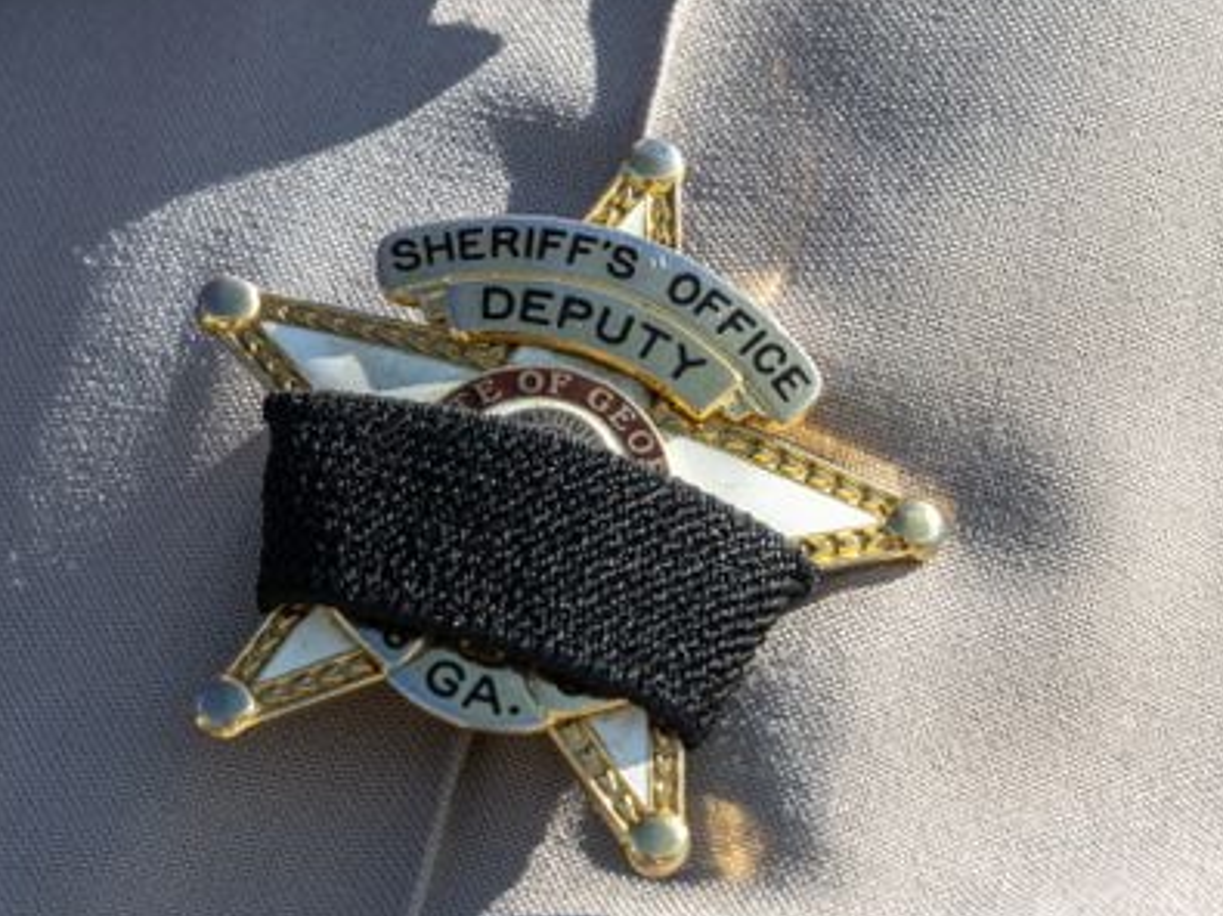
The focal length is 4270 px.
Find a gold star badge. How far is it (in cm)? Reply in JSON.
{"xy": [580, 382], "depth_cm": 42.1}
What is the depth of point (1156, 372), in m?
0.438
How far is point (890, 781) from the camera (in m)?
0.423
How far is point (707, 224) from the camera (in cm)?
44.4
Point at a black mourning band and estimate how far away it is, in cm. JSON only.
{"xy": [518, 549], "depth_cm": 41.0}
